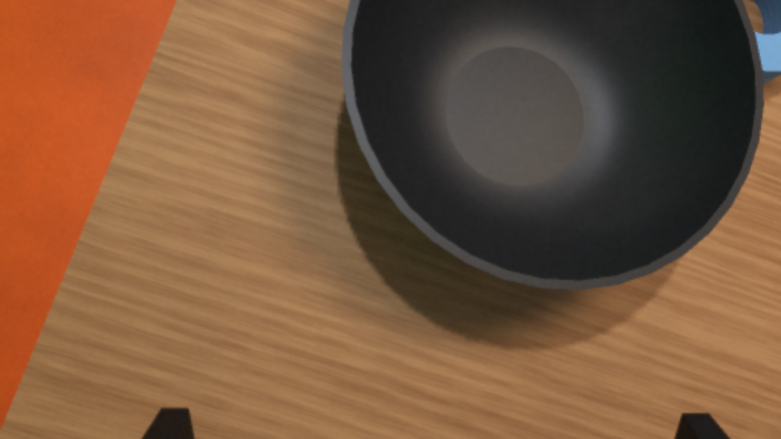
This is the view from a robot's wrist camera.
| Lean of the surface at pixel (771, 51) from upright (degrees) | 90 deg |
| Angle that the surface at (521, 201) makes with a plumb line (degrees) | 81 deg |
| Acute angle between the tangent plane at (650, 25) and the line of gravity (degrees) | 35 deg |
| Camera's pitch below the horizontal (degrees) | 78 deg |
